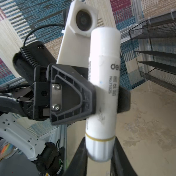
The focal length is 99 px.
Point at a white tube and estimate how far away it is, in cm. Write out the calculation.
Position in the image: (103, 45)
Endpoints: (99, 161), (106, 26)
Span in pixels = sqrt((106 - 99)^2 + (161 - 26)^2) = 135 px
Real span: about 9.0 cm
Depth = focal length * real span / span in pixels = 99 * 9.0 / 135 = 6.6 cm
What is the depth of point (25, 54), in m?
0.17
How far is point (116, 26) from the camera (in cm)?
64.1
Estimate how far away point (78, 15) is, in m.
0.12
